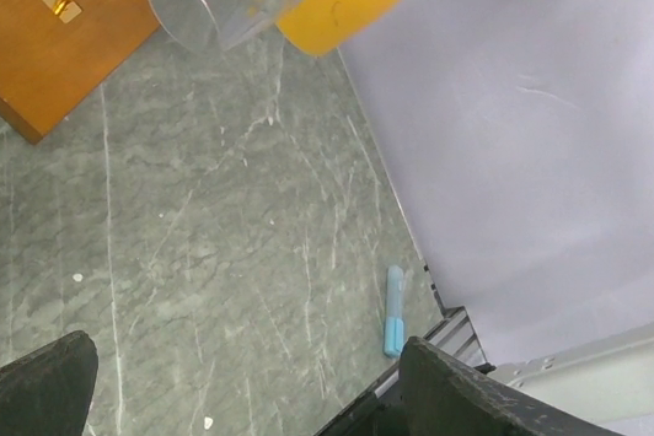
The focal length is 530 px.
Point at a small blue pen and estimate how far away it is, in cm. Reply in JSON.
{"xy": [393, 308], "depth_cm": 64.9}
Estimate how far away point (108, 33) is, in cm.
43.9
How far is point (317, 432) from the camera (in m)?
0.526
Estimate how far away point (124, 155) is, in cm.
44.7
